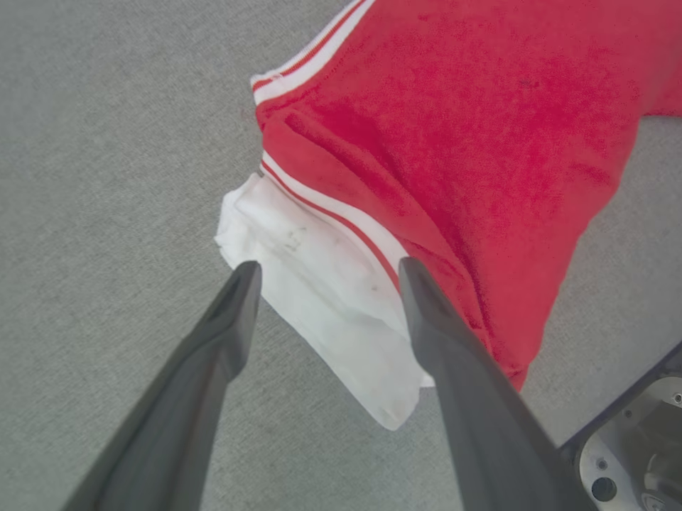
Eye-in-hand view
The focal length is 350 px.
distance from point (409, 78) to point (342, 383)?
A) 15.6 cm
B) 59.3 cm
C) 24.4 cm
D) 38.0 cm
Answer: A)
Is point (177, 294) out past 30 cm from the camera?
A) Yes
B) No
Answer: B)
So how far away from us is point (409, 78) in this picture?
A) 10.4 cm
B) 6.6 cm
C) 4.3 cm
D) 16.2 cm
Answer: D)
